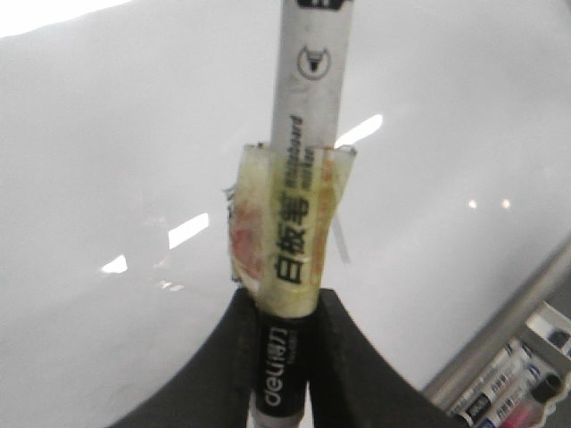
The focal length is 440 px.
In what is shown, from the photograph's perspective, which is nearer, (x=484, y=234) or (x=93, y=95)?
(x=93, y=95)

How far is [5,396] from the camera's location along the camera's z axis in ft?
0.69

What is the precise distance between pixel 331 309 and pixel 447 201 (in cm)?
28.6

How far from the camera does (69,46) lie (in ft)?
0.69

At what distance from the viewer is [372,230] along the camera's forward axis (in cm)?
31.8

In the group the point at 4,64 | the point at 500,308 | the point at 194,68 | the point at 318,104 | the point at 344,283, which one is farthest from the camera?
the point at 500,308

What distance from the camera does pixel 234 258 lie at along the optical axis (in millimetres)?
114

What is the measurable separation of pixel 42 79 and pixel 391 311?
0.845 ft

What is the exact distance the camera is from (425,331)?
32.4 cm

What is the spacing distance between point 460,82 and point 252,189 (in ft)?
1.02

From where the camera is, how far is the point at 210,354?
82 millimetres

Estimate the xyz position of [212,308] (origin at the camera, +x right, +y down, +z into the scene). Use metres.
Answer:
(-0.043, 0.066, 0.260)

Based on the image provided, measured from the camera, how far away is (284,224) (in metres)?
0.10

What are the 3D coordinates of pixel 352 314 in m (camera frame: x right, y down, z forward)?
(0.046, 0.082, 0.305)

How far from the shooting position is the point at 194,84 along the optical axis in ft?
0.79

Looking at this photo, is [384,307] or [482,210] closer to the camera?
[384,307]

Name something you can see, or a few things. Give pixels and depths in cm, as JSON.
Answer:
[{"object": "white marker", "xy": [303, 178], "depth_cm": 9.8}]

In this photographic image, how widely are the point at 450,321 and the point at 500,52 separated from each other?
23.0cm
